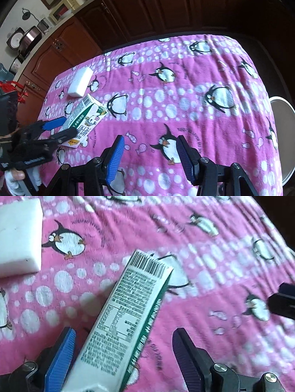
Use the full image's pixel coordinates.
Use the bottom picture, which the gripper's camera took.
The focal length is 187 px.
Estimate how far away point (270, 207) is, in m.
0.883
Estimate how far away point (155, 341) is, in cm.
16.6
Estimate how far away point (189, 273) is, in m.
0.202
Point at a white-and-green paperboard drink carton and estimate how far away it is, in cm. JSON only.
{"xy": [126, 327], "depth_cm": 11.8}
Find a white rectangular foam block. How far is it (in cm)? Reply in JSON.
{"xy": [15, 239], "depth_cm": 15.9}
